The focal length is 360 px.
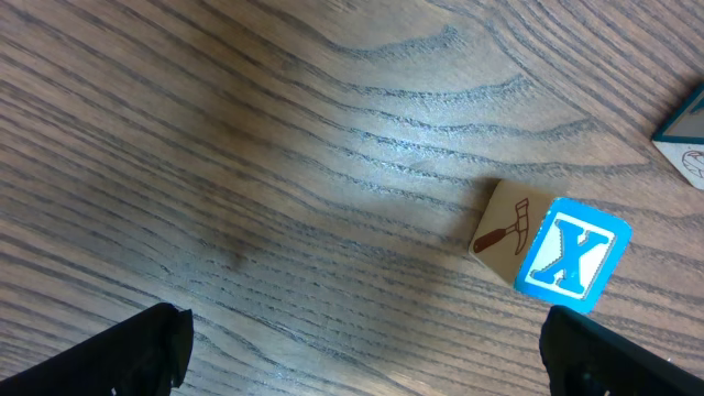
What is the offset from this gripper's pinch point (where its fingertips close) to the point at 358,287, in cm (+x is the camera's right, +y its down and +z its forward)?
(0.3, -0.1, 3.7)

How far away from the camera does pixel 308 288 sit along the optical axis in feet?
0.427

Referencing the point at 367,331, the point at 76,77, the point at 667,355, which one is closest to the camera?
the point at 76,77

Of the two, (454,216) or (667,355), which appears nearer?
(454,216)

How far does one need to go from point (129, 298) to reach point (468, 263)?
0.122m

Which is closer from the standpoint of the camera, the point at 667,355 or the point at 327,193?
the point at 327,193

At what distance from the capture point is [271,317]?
13.1cm

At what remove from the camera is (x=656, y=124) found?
0.443ft

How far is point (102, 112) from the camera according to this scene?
0.359 feet

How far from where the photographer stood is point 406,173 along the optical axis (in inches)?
4.96

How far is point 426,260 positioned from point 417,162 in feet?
0.122

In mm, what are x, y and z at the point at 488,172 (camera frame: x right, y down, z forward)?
(49, -10, 130)

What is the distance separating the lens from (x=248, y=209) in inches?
4.78

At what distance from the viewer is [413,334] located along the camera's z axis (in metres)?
0.140

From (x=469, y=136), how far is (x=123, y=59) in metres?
0.114

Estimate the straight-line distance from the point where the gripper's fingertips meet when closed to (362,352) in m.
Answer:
0.051

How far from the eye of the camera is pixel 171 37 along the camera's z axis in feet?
0.354

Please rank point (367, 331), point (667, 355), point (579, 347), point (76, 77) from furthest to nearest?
1. point (667, 355)
2. point (367, 331)
3. point (76, 77)
4. point (579, 347)

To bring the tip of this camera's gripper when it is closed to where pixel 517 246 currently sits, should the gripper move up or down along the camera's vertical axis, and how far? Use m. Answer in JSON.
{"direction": "up", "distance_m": 0.019}

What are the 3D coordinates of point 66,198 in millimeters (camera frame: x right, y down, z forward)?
(-92, 0, 113)

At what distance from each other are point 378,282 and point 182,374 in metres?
0.069

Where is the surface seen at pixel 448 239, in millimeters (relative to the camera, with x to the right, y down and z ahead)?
(35, 15, 133)

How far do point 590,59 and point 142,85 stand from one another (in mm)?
151

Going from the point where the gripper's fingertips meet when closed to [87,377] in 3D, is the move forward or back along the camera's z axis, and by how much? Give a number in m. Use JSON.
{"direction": "back", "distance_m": 0.027}

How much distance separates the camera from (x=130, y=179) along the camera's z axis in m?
0.115

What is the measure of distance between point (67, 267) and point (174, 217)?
0.128ft

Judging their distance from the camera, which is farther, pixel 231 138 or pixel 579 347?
pixel 231 138
